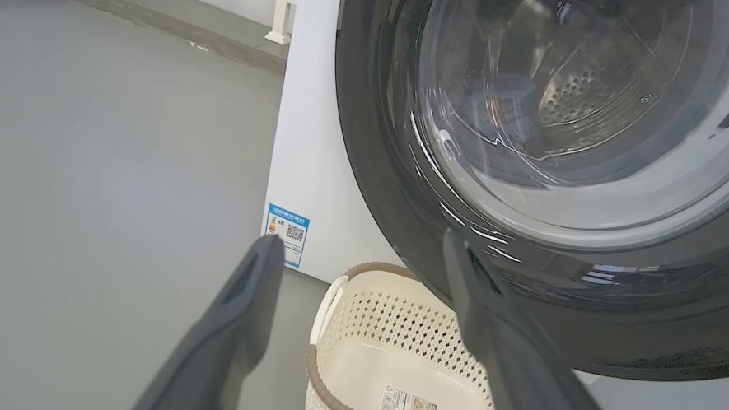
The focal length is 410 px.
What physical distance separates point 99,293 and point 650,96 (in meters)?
0.71

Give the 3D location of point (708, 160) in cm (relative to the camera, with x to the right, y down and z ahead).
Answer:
(37.1, -4.7, 41.4)

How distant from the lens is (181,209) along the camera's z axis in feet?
2.31

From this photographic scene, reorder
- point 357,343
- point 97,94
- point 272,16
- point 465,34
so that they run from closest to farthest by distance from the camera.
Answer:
point 465,34, point 357,343, point 97,94, point 272,16

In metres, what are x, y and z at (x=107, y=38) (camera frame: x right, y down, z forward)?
(-0.725, -0.467, 1.087)

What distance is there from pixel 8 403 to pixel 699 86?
2.586ft

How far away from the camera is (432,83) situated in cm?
44.2

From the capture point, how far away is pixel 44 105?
0.81 metres

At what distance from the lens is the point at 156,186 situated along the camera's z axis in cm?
73.0

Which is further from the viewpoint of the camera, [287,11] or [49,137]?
[287,11]

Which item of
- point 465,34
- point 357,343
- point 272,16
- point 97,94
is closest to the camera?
point 465,34

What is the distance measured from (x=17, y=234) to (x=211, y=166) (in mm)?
319

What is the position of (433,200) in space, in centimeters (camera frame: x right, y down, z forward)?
(8.0, -0.5, 47.4)

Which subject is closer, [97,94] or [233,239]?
[233,239]

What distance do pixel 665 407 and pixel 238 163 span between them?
2.894 feet

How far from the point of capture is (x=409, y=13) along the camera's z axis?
391 millimetres

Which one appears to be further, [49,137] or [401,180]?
[49,137]

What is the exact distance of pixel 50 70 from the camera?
2.953 ft

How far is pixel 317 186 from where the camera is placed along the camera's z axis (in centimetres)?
54.5

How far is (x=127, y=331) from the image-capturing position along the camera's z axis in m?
0.52

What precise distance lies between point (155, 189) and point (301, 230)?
316 mm

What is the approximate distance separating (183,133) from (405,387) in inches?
26.28

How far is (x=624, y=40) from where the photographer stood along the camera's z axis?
38.1 centimetres
